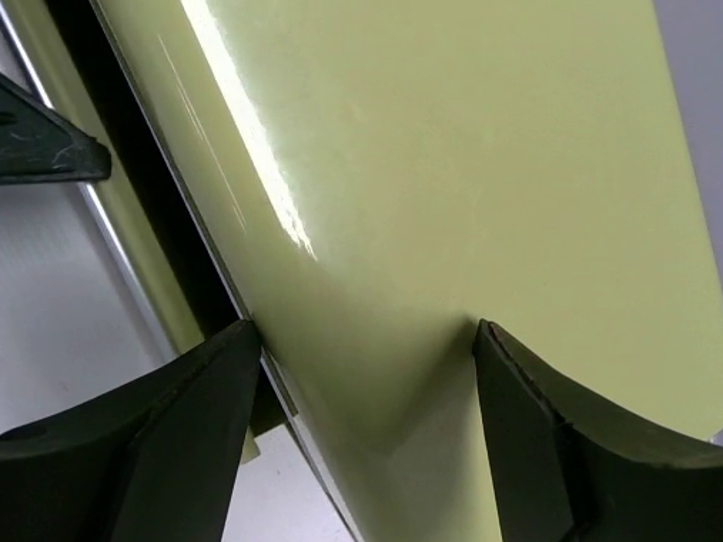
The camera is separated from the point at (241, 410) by 13 cm.
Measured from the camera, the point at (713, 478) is 4 cm away.
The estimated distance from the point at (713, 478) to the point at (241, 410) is 11 cm.
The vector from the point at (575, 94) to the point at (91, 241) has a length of 25 cm.
